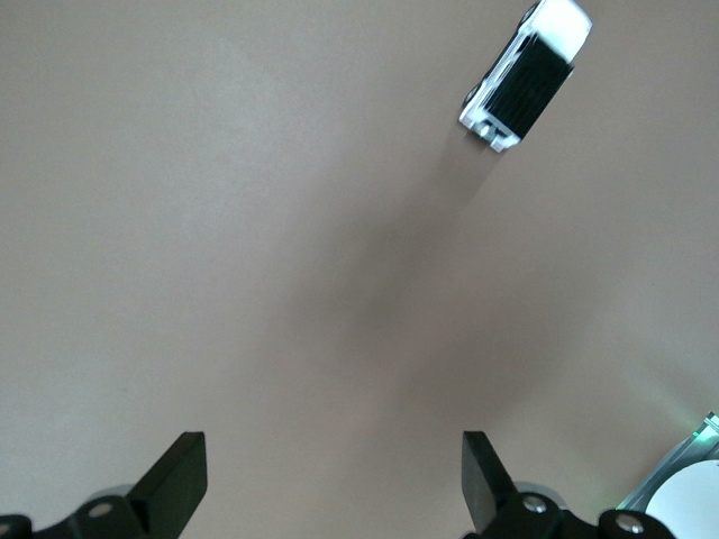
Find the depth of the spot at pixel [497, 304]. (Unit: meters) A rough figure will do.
0.43 m
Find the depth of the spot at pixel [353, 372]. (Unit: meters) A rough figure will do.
0.43 m
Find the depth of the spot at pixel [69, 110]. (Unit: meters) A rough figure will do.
0.34 m
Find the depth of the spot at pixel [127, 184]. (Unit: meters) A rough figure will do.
0.36 m
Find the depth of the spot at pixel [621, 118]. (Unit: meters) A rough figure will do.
0.40 m
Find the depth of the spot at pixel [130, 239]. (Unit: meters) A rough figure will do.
0.38 m
